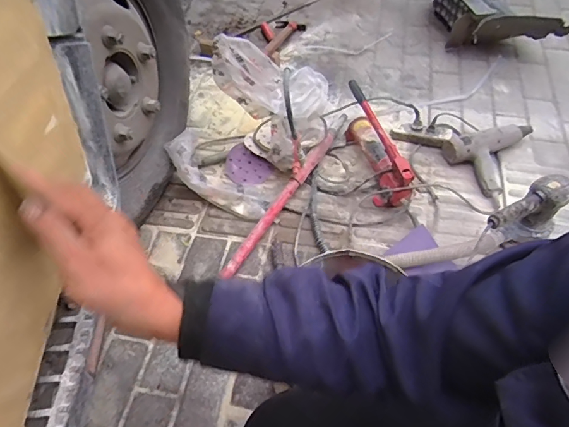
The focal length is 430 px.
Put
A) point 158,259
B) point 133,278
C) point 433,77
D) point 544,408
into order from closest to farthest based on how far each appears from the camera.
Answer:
point 544,408, point 133,278, point 158,259, point 433,77

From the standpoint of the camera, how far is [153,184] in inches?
43.78

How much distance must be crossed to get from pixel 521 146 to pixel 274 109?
28.24 inches

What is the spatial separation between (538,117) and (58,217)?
134.3cm

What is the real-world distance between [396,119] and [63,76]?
1.019 meters

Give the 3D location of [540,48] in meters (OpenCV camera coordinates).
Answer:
(0.862, -0.552, 1.409)

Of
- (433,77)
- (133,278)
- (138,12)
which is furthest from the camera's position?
(433,77)

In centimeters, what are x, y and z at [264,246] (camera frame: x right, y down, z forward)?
(-5.0, 8.5, 109.3)

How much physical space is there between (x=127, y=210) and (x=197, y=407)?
48.4 centimetres

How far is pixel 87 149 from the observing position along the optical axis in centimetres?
59.7

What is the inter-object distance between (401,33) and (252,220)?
3.237 feet

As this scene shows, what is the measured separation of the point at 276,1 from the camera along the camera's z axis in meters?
1.842

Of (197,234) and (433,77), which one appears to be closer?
(197,234)

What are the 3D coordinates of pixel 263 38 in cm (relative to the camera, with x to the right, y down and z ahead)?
(-8.1, -68.1, 166.6)

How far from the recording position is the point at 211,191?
3.705ft

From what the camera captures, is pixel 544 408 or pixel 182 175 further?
pixel 182 175

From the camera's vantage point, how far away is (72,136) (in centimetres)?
54.5

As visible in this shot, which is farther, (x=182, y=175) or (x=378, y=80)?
(x=378, y=80)

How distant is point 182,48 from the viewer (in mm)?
1162

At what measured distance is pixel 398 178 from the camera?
1.069 meters

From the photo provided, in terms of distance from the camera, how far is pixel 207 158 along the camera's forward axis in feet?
4.130

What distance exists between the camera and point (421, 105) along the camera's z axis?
132.7 cm

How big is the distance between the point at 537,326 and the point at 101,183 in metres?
0.569
